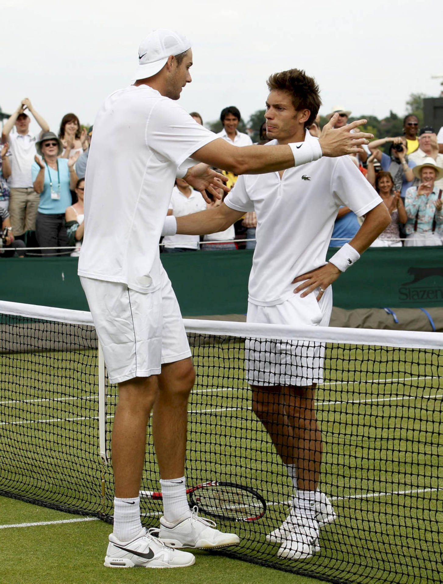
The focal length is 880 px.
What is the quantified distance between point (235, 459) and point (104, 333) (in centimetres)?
184

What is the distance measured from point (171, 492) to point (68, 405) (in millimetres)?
4192

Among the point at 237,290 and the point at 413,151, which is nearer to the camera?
the point at 237,290

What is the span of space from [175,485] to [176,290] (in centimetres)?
815

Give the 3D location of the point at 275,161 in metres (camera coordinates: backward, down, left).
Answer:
(-4.18, -0.62, -0.26)

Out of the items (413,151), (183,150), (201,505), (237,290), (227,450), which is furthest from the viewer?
(413,151)

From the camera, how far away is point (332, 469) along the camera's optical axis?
6.29 meters

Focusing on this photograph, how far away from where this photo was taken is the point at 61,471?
6.16 m

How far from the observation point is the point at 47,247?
1153 centimetres

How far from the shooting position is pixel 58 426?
24.9ft

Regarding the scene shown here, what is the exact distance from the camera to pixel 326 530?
16.0ft

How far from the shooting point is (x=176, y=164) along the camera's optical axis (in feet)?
13.6

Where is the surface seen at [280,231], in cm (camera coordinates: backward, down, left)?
(-487, -33, -33)

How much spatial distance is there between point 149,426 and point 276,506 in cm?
161

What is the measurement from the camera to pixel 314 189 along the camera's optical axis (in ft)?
15.8

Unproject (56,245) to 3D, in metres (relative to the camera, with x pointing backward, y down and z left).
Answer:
(-12.98, -0.68, 2.43)

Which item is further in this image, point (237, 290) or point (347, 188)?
point (237, 290)

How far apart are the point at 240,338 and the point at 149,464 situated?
227 inches

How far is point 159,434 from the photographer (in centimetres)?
458

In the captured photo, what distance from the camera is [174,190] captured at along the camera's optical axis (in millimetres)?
12641

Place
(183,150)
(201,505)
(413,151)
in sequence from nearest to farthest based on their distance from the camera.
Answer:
(183,150), (201,505), (413,151)

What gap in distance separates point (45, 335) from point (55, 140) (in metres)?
3.85

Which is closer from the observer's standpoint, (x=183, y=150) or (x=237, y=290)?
(x=183, y=150)
